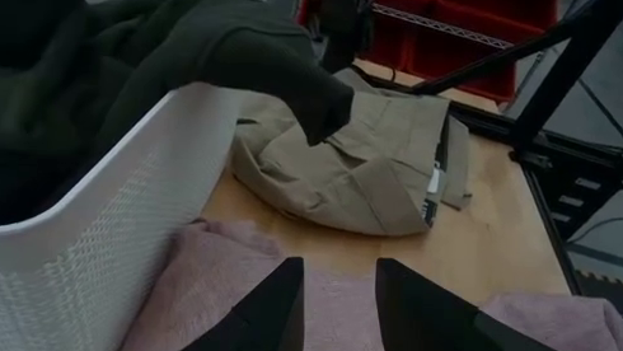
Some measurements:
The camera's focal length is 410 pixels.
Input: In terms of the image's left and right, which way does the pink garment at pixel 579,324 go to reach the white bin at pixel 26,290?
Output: Left
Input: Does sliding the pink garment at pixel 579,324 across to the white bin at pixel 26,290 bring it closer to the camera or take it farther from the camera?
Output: Closer
